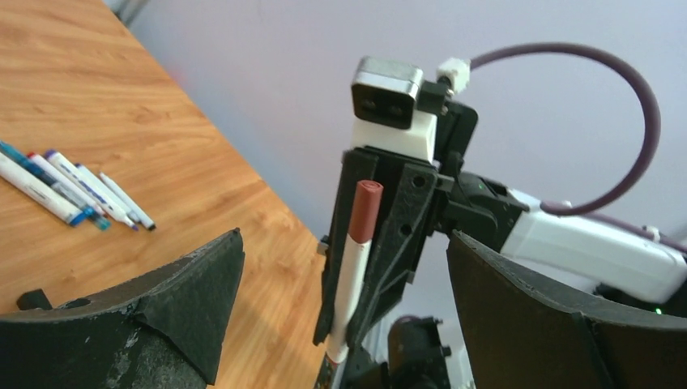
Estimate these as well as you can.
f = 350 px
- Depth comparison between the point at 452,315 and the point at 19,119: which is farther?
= point at 452,315
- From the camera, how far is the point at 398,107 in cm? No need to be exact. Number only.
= 22
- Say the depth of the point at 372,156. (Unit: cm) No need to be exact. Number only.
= 23
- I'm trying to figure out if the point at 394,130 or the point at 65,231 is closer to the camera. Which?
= point at 394,130
